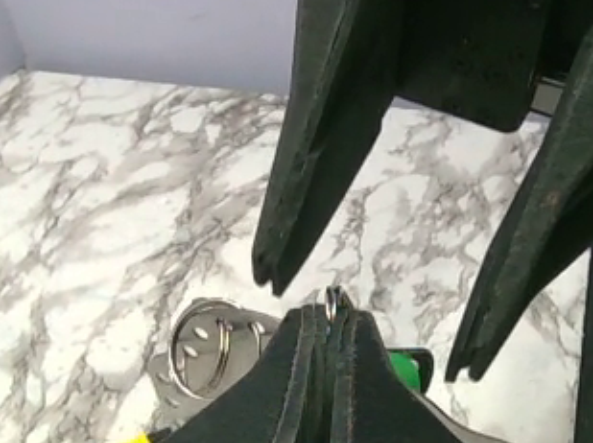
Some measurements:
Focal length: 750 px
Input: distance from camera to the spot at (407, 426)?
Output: Approximately 3.3 inches.
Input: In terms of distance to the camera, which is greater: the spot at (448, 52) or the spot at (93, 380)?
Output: The spot at (93, 380).
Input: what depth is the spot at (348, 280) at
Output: Approximately 23.9 inches.
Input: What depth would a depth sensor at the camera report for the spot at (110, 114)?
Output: Approximately 34.1 inches.
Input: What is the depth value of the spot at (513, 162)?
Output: Approximately 28.2 inches.
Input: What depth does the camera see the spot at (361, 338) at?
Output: Approximately 4.8 inches.
